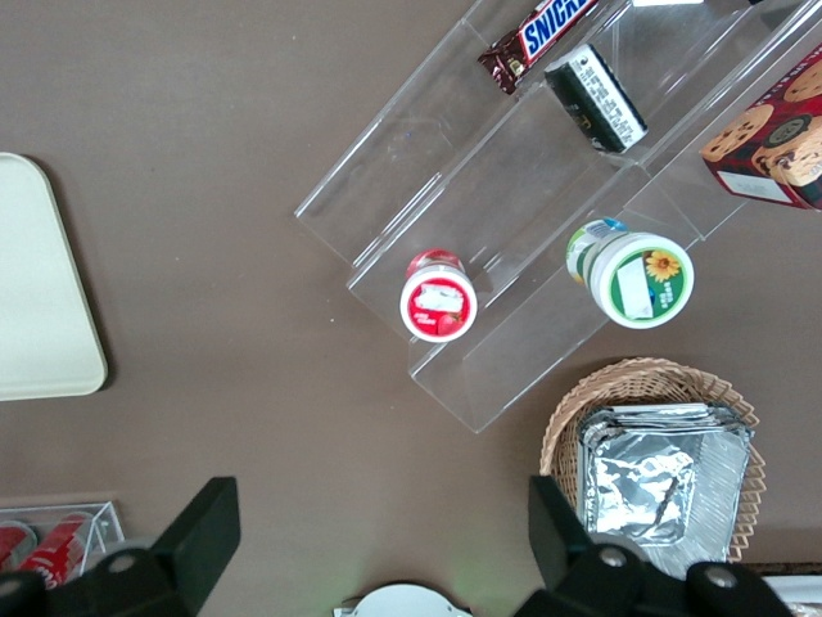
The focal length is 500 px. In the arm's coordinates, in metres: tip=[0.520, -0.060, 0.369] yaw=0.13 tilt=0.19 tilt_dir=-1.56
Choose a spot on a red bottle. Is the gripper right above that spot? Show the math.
Red bottle: pixel (438, 296)
Spot straight below the gripper: (410, 295)
Offset right in the picture ~ 0.019 m
Offset up in the picture ~ -0.001 m
Picture right, in the arm's axes = (cos(yaw), sin(yaw)) = (cos(0.13), sin(0.13)) = (0.992, 0.130)
Picture up, in the arm's axes = (-sin(yaw), cos(yaw)) = (-0.130, 0.992)
Move = offset right * picture right + offset up * picture up = 0.019 * (0.992, 0.130) + (-0.001) * (-0.130, 0.992) = (0.019, 0.001) m
Target = tip + move = (0.520, -0.060) + (0.019, 0.001) = (0.539, -0.059) m
Distance to move = sqrt(0.019**2 + 0.001**2) = 0.019 m
Lined up (within 0.02 m)? 0.019 < 0.02, so yes
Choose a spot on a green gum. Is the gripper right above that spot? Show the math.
Green gum: pixel (633, 273)
Spot straight below the gripper: (410, 295)
Offset right in the picture ~ 0.129 m
Offset up in the picture ~ 0.030 m
Picture right, in the arm's axes = (cos(yaw), sin(yaw)) = (cos(0.13), sin(0.13)) = (0.992, 0.130)
Picture up, in the arm's axes = (-sin(yaw), cos(yaw)) = (-0.130, 0.992)
Move = offset right * picture right + offset up * picture up = 0.129 * (0.992, 0.130) + 0.030 * (-0.130, 0.992) = (0.124, 0.047) m
Target = tip + move = (0.520, -0.060) + (0.124, 0.047) = (0.644, -0.013) m
Distance to move = sqrt(0.124**2 + 0.047**2) = 0.133 m
Lined up (within 0.02 m)? 0.133 >= 0.02, so no
